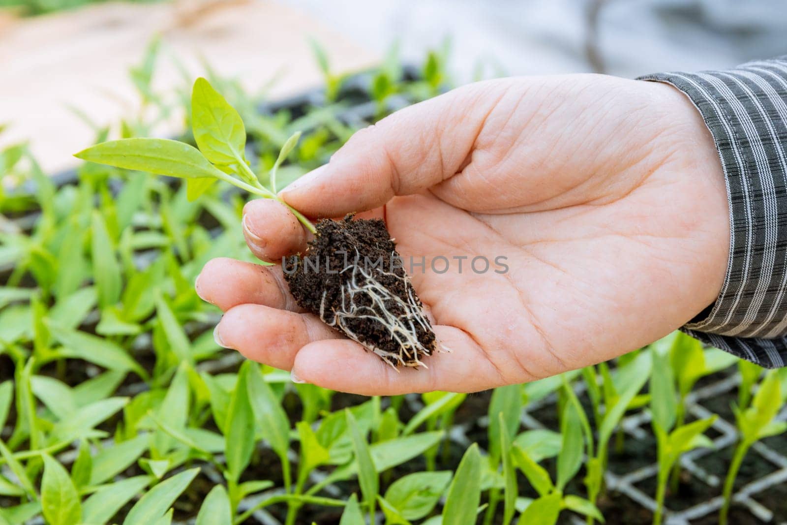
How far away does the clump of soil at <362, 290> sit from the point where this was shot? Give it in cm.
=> 35.1 cm
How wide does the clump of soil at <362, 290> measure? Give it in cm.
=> 3.0 cm
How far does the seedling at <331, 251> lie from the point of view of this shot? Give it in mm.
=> 358 mm
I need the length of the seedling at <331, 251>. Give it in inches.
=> 4.5 in
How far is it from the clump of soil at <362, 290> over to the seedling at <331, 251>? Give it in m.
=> 0.016 m
